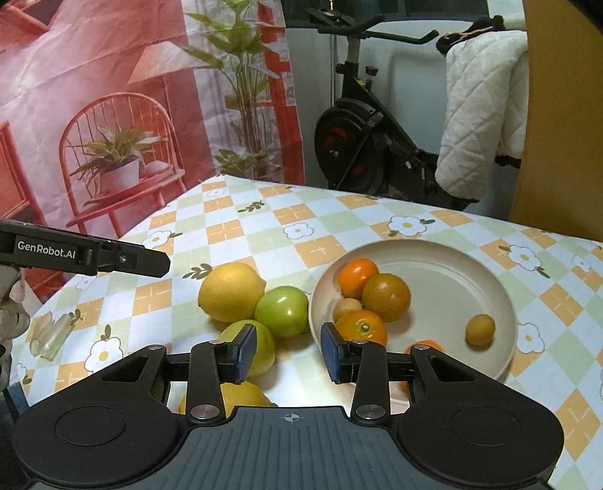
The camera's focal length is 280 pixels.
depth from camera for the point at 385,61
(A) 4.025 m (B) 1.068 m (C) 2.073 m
(B)
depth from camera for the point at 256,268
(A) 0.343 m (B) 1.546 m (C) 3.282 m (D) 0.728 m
(A)
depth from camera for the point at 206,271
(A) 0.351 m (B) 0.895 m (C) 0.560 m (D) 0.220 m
(A)
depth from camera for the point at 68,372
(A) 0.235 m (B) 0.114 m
(A)
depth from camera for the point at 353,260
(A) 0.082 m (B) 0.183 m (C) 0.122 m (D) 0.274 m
(D)
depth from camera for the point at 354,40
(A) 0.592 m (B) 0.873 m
(B)
